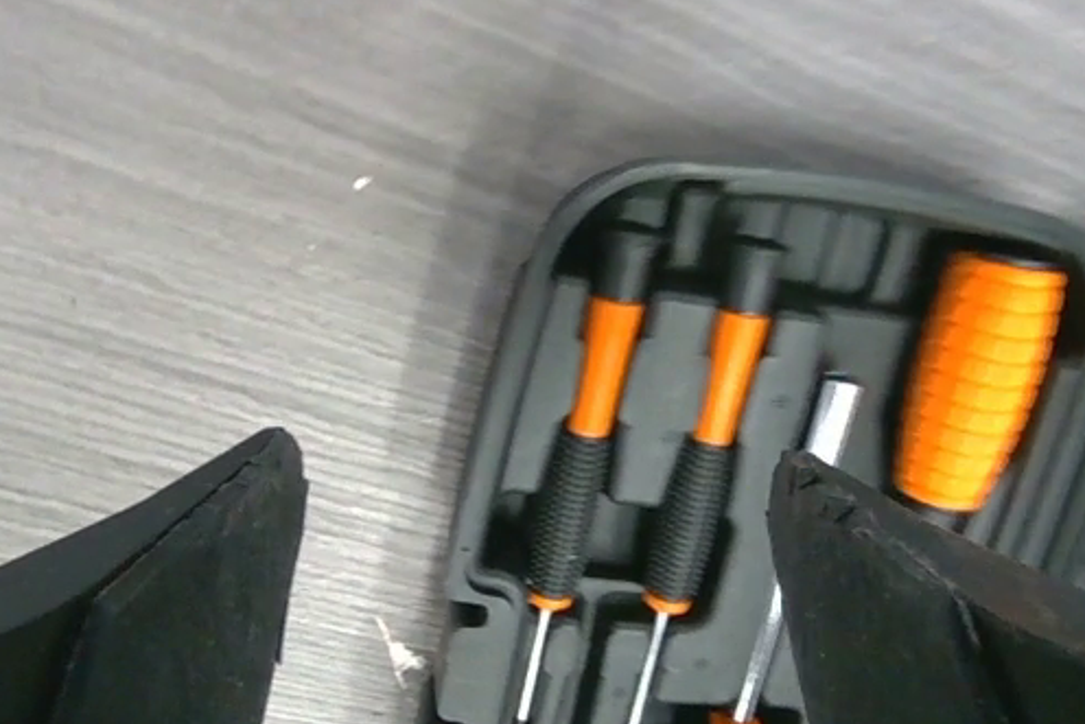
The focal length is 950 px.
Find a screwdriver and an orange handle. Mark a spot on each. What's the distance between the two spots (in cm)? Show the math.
Screwdriver: at (563, 512), depth ≈ 21.7 cm
Orange handle: at (987, 340), depth ≈ 21.8 cm
Gap in the image plane ≈ 10.6 cm
Depth gap = 21.8 - 21.7 = 0.1 cm
Straight-line distance = √(gap in the image plane² + depth gap²) = √(10.6² + 0.1²) = 10.6 cm
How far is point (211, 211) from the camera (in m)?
0.208
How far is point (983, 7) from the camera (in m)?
0.225
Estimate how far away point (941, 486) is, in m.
0.230
